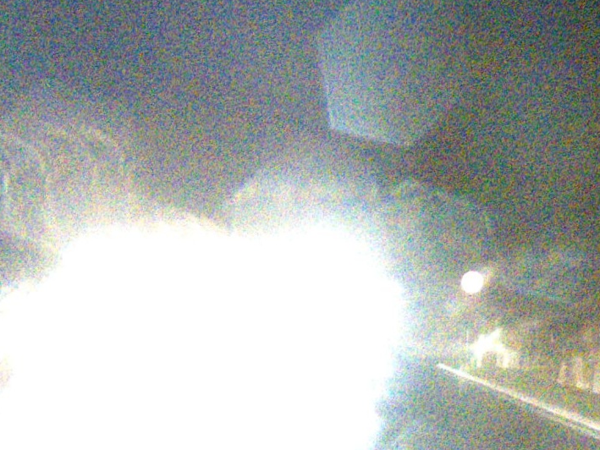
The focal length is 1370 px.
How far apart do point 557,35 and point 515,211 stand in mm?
11466

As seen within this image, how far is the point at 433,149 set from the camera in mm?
40231

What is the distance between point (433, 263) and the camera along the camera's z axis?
4025cm

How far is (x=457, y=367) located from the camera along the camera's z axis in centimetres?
4001

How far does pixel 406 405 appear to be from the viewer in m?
40.2

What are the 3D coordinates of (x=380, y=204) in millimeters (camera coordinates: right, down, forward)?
(2395, -586, 40429)

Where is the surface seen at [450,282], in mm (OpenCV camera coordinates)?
(4465, 1609, 40271)

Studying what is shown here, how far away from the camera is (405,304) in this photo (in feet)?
133

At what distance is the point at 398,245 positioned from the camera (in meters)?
40.4

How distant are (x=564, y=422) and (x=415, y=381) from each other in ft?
65.6

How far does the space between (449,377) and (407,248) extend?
3857mm

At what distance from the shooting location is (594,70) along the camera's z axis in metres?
37.2

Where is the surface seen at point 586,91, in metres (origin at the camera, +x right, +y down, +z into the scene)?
(7.52, -3.33, 35.63)

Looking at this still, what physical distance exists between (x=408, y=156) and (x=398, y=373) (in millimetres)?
6081

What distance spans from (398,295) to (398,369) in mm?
2079

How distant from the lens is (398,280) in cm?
4035

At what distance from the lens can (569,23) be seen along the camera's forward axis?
119ft
